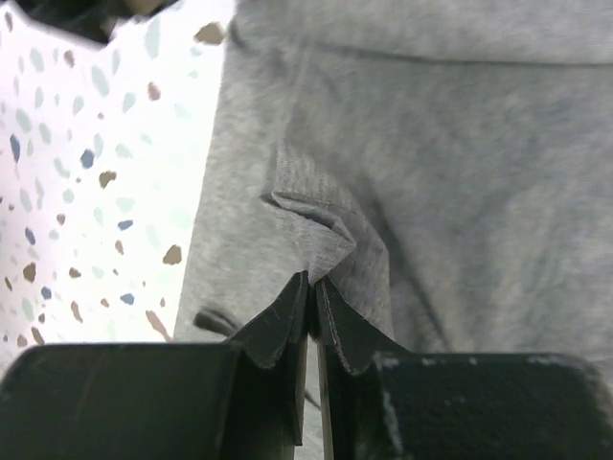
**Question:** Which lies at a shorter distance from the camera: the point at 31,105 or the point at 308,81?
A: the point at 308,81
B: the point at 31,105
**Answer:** A

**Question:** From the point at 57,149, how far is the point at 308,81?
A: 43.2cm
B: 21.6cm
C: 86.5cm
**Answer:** B

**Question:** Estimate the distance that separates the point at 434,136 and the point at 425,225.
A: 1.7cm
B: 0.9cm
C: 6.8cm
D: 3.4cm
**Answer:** D

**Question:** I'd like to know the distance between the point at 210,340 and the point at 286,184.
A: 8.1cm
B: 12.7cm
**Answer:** B

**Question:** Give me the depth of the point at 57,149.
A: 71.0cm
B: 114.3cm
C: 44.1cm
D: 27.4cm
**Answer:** D

